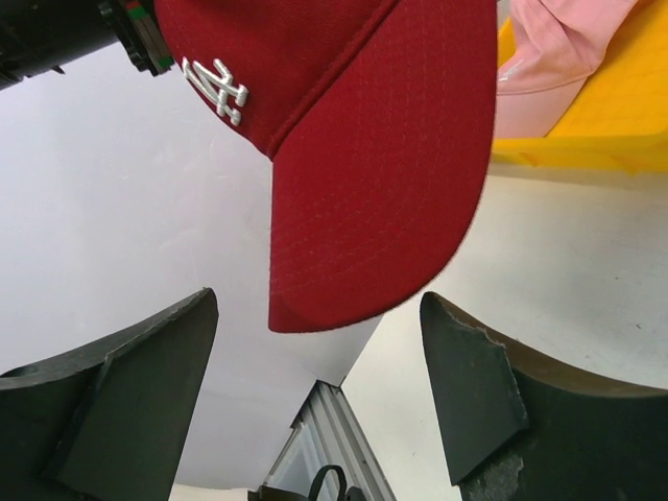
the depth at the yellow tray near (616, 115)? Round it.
Roughly 16 inches.

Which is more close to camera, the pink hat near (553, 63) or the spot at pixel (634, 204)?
The spot at pixel (634, 204).

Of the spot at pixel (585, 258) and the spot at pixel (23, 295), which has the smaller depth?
The spot at pixel (585, 258).

